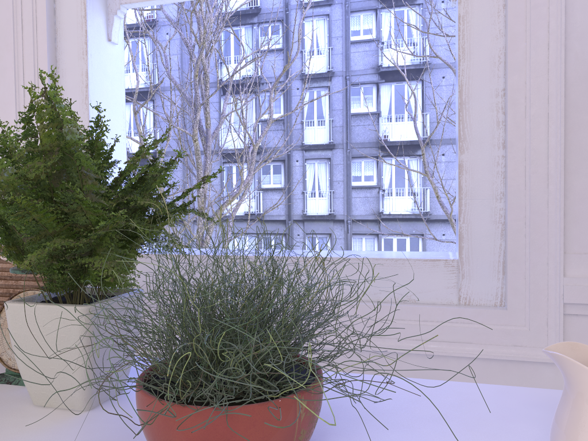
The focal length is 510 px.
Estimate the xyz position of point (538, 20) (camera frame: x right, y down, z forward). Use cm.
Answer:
(53, -43, 111)

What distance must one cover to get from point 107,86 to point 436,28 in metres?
3.54

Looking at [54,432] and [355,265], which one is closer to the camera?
[54,432]

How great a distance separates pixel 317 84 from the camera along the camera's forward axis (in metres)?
4.66

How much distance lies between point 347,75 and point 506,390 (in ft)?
13.2

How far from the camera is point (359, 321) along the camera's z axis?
1241mm

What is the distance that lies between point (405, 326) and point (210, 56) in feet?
7.79

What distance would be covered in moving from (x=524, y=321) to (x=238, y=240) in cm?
393

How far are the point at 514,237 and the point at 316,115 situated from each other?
3676mm

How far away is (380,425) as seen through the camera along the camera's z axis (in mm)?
739

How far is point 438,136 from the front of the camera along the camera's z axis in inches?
172

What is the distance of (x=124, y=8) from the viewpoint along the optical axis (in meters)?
1.57

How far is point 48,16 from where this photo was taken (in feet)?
4.83

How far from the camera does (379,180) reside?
4532 mm

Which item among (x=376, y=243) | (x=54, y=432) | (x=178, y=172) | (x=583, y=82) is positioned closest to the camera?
(x=54, y=432)

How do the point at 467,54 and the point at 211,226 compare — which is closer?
the point at 467,54

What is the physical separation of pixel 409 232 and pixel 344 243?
58 centimetres

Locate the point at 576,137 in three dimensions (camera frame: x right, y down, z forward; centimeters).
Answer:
(61, -18, 110)

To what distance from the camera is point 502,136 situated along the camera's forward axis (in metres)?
1.17

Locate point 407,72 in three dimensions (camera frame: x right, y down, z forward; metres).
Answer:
(0.99, -1.29, 4.43)

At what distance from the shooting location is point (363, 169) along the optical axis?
4.57 m

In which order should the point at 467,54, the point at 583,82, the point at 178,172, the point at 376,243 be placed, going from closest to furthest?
the point at 583,82, the point at 467,54, the point at 376,243, the point at 178,172
